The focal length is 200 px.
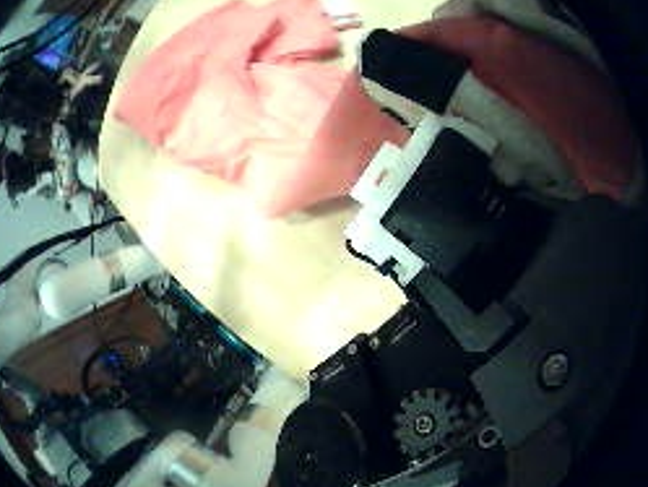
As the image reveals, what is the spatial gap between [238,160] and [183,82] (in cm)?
18.1

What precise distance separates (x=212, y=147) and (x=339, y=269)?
24.3cm

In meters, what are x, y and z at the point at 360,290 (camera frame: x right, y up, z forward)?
(0.050, -0.063, 0.263)

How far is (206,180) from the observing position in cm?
26.7

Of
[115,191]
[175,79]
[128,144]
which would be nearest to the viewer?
[175,79]

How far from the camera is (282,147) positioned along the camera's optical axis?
22.7 cm

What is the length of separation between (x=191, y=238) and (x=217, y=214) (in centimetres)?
8.4

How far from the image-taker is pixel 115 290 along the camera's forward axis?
0.274 m

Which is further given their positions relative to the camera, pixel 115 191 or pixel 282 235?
pixel 115 191

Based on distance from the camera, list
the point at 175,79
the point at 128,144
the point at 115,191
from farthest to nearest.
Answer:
the point at 115,191 > the point at 128,144 > the point at 175,79

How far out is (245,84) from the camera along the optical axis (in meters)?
0.199

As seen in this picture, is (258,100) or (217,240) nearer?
(258,100)

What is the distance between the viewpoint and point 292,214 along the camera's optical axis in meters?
0.255

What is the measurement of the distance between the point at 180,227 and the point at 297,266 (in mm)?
239

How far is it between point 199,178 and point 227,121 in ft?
0.358

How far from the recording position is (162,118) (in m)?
0.213

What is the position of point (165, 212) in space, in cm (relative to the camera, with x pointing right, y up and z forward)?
(-31.0, 6.1, 30.5)

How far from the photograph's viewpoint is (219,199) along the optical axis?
271mm

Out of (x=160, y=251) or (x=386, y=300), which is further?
(x=160, y=251)

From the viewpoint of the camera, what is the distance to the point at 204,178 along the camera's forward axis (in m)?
0.267

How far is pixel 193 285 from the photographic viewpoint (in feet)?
1.098

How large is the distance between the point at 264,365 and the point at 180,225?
0.358m

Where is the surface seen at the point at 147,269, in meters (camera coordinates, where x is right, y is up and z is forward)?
(-0.419, -0.068, 0.350)
